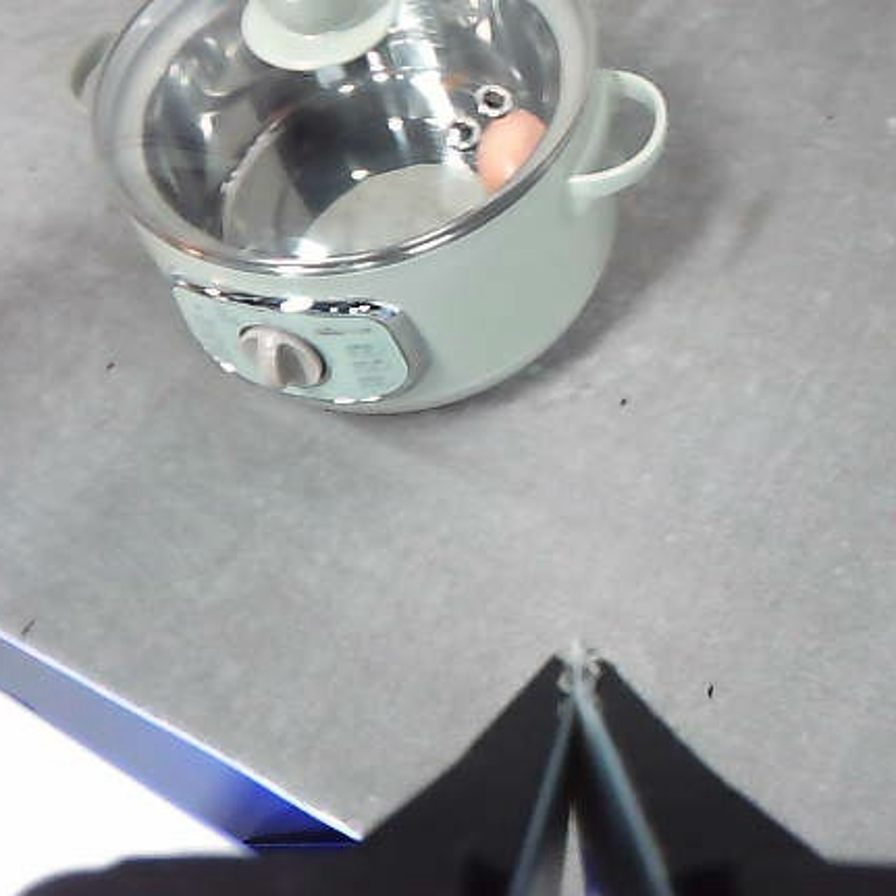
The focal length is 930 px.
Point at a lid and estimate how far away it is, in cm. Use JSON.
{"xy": [354, 165], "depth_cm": 55.0}
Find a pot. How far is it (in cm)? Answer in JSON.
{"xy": [377, 217], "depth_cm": 54.7}
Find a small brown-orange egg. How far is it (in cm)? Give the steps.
Location: (512, 136)
Endpoints: (478, 172), (535, 114)
Apparent size = √((535 − 478)² + (172 − 114)²) = 81 px
Real size ≈ 4.6 cm
Depth = focal length × real size ÷ apparent size = 930 × 4.6 ÷ 81 = 52.8 cm
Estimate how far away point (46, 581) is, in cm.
48.9
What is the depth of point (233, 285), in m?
0.409
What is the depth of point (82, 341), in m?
0.552
